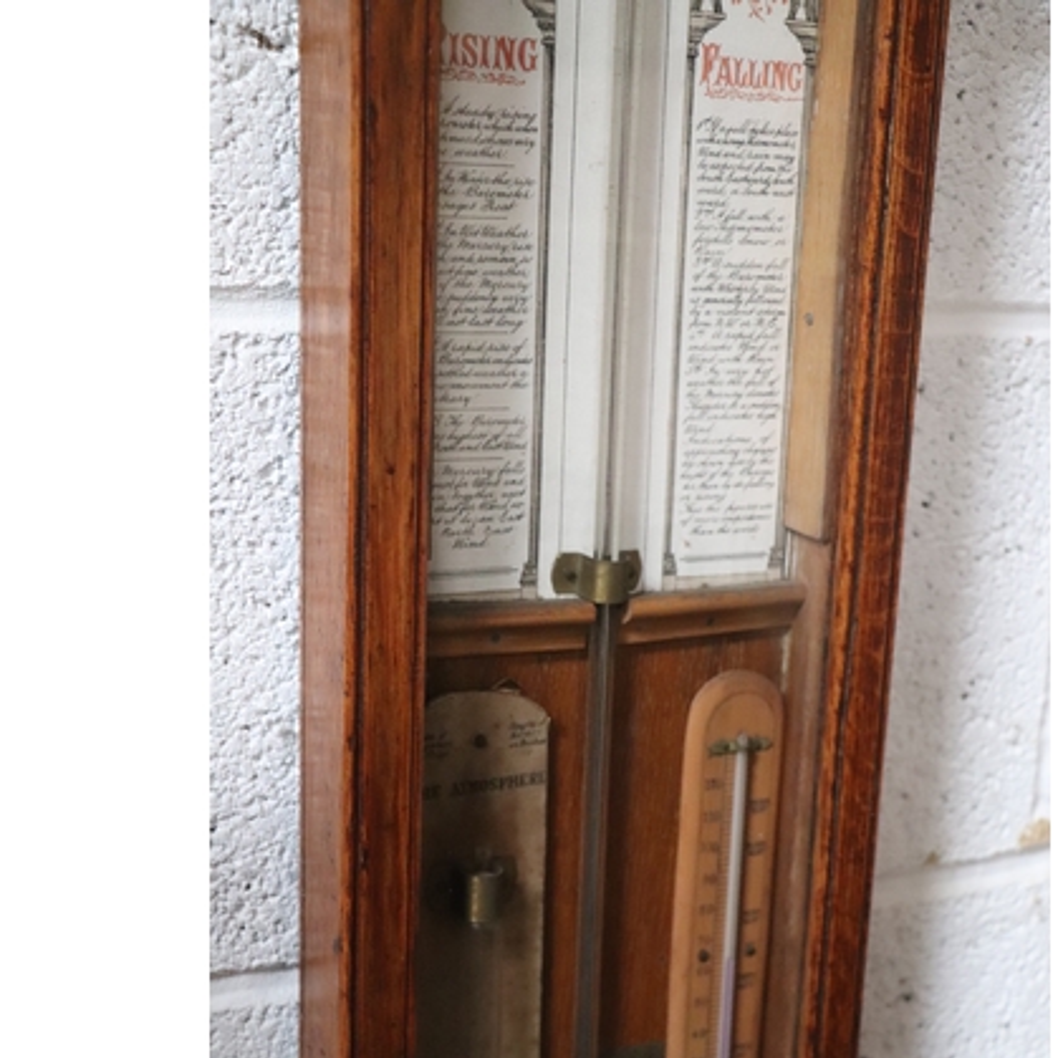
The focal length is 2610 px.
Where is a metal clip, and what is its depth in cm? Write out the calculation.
Location: (597, 576)
Edge pixels: (554, 574), (637, 579)
Size in the image = sqrt((637 - 554)**2 + (579 - 574)**2) = 83 px
Real size ~ 2.6 cm
Depth = focal length * real size / size in the image = 2610 * 2.6 / 83 = 81.8 cm
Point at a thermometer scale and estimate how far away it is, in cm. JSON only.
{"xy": [718, 935], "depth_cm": 85.0}
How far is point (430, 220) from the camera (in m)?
0.750
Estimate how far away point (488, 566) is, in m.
0.795
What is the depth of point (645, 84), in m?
0.790
